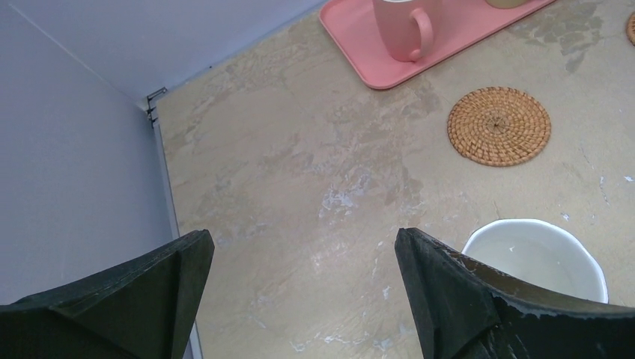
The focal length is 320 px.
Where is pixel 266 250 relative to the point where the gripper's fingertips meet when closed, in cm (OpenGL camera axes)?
(-5.9, -5.7, -24.1)

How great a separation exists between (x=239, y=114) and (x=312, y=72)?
13.0cm

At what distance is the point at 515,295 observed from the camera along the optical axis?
0.071 meters

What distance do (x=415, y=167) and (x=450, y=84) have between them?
0.127 m

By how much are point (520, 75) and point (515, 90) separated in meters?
0.026

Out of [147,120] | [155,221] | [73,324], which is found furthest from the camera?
[147,120]

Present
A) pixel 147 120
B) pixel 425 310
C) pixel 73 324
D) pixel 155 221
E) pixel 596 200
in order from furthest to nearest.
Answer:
pixel 147 120 → pixel 155 221 → pixel 596 200 → pixel 425 310 → pixel 73 324

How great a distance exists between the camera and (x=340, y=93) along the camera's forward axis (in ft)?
1.505

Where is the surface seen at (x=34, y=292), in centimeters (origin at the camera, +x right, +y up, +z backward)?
(-23.9, -9.1, -26.5)

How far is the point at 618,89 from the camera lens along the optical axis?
351 millimetres

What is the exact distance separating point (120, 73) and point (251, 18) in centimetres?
24.5

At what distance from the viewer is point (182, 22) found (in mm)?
523

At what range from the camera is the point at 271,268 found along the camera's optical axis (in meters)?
0.378

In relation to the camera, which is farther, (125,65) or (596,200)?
(125,65)

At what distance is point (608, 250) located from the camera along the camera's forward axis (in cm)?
29.2

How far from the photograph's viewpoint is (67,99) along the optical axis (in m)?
0.428

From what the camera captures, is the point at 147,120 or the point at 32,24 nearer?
the point at 32,24

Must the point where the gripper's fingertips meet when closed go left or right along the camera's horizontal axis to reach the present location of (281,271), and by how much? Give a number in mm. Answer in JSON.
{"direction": "left", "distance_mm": 40}

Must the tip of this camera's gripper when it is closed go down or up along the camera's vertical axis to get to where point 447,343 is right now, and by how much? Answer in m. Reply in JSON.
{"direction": "down", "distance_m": 0.024}

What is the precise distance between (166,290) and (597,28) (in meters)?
0.529

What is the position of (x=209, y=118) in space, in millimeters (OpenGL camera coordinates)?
(-181, 103, -514)

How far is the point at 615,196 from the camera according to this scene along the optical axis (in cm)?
30.9

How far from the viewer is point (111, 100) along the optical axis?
525 millimetres

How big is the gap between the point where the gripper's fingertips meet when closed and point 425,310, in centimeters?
5.9

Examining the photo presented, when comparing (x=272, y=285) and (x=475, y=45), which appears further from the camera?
(x=475, y=45)

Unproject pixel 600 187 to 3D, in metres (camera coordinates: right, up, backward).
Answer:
(0.276, -0.005, -0.315)

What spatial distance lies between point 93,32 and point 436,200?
55.3cm
